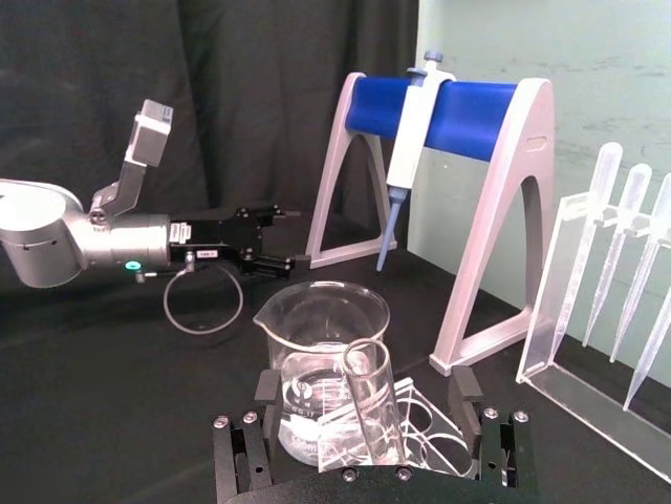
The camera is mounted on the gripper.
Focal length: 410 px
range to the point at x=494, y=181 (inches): 14.2
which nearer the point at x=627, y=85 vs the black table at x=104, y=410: black table at x=104, y=410
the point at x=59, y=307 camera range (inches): 20.8
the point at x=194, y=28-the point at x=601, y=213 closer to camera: point at x=601, y=213
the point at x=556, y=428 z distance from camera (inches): 14.1
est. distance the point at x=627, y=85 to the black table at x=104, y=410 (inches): 31.9
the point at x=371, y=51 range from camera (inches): 34.8
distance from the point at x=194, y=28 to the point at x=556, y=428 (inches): 32.4
